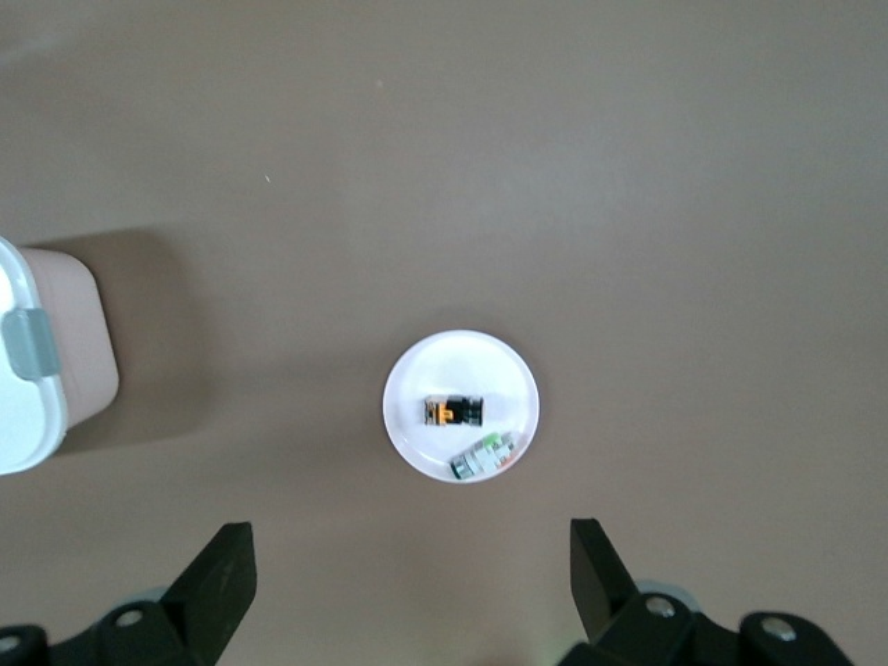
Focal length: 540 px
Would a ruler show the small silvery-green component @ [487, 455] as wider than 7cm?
No

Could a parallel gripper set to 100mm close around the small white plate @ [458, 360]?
No

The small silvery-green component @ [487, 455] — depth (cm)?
About 62.9cm

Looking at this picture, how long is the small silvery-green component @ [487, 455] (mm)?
About 83mm

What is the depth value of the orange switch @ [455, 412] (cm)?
About 61.4cm

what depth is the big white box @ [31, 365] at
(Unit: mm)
About 490mm

